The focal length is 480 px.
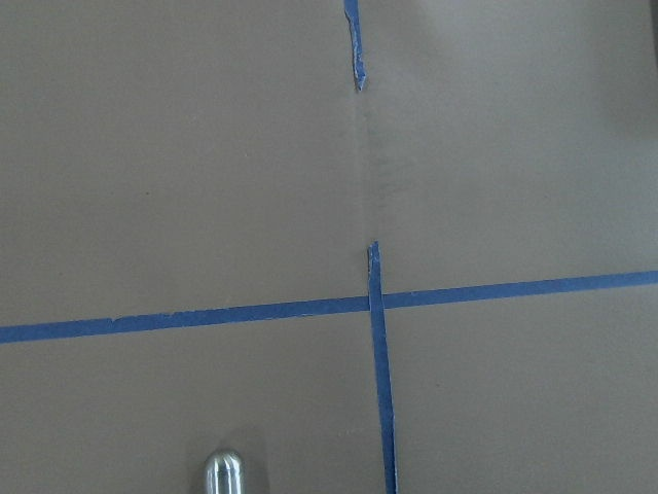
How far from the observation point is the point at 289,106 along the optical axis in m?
0.32

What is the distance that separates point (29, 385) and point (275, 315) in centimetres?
15.1

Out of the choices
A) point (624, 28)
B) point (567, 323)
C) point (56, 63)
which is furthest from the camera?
point (624, 28)

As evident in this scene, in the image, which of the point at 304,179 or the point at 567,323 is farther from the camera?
the point at 567,323

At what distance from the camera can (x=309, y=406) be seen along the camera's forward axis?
0.31 m

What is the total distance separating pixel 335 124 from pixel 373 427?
205 mm

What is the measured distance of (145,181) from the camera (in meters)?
0.30

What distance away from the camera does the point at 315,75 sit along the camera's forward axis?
0.33 metres

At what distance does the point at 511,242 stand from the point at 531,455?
14.8cm

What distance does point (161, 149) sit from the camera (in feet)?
1.01

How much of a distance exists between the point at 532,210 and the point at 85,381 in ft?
1.05

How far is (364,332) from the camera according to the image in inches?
12.57

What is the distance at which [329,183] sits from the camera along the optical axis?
1.064 feet

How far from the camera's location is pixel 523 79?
35.5 cm

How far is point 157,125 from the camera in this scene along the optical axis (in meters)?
0.31

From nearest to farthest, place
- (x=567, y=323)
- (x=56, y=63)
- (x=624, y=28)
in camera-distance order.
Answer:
(x=56, y=63), (x=567, y=323), (x=624, y=28)

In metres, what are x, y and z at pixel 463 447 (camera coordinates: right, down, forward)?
(0.090, 0.133, 0.323)

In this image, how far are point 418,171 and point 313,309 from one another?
121 mm

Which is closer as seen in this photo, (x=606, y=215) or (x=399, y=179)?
(x=399, y=179)

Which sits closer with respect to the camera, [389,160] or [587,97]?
[389,160]

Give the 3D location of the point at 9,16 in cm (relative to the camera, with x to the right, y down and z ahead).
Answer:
(-20.3, -14.7, 30.0)

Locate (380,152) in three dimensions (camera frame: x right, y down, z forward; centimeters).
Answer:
(3.6, -6.7, 33.2)

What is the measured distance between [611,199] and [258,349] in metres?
0.28
